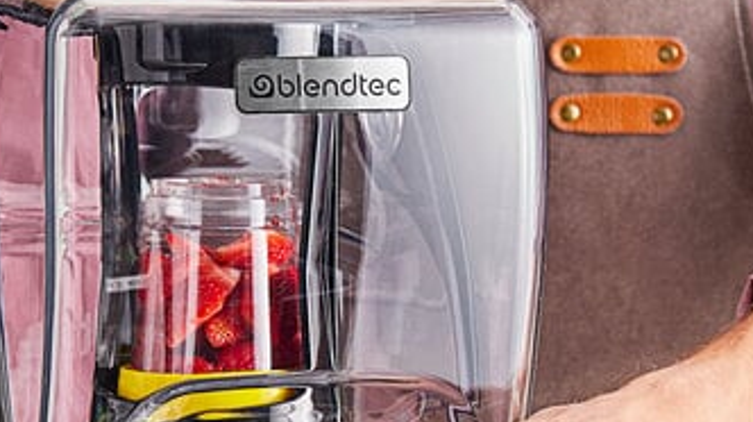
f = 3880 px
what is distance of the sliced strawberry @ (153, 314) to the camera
Roughly 5.2 feet from the viewpoint.
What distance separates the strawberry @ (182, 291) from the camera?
Maybe 5.2 feet.
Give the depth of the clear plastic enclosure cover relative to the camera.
I'd say 5.2 feet.
